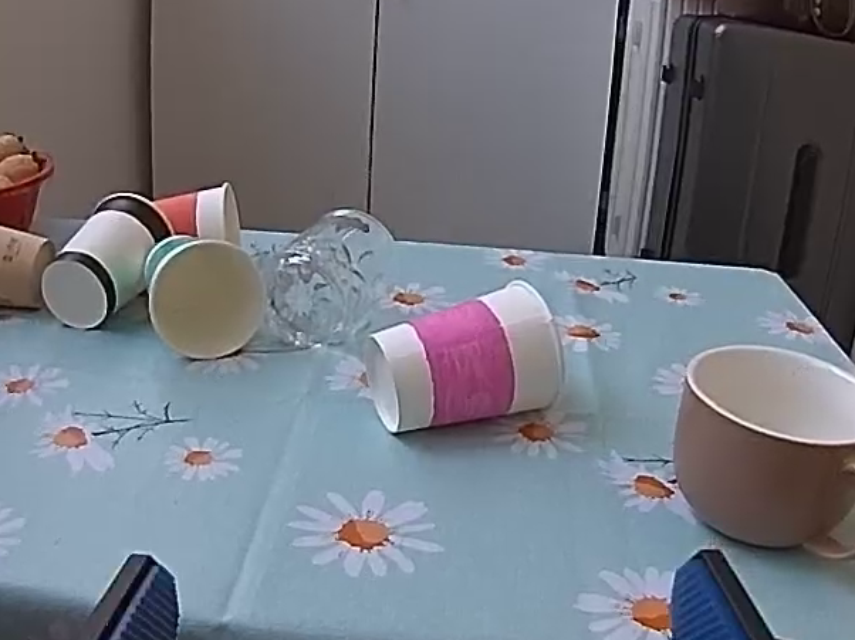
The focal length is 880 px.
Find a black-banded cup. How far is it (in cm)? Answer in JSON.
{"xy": [100, 258], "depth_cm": 55.2}
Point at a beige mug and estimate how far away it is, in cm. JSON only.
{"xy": [784, 443], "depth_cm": 33.7}
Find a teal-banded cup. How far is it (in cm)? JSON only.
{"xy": [203, 290], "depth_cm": 52.2}
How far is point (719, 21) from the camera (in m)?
1.24
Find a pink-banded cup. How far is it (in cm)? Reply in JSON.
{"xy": [462, 355], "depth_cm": 44.2}
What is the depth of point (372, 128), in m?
1.82
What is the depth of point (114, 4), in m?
1.62
